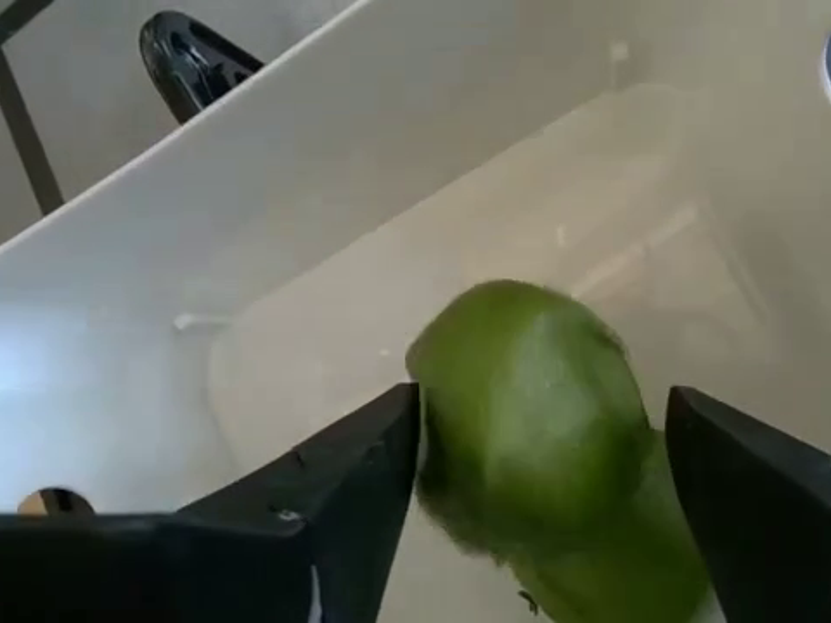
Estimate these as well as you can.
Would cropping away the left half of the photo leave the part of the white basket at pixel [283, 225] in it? no
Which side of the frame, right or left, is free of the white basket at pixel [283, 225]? right
